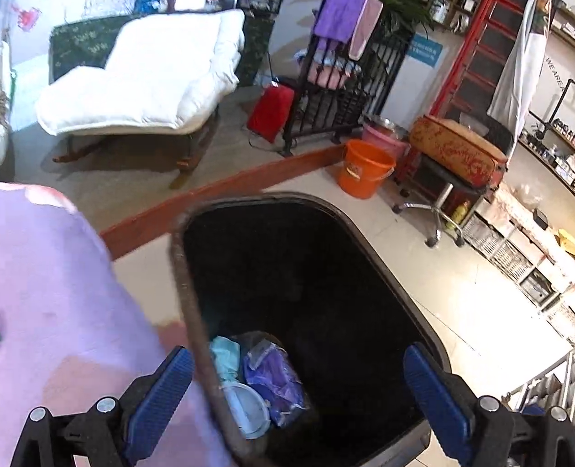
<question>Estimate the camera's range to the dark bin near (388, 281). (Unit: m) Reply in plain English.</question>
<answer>The distance between the lens and the dark bin near (388, 281) is 0.3 meters.</answer>
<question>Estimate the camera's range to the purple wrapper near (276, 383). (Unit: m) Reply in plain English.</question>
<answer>The distance between the lens and the purple wrapper near (276, 383) is 0.4 meters.</answer>
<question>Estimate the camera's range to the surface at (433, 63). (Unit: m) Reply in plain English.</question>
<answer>The distance between the lens and the surface at (433, 63) is 1.5 meters.</answer>
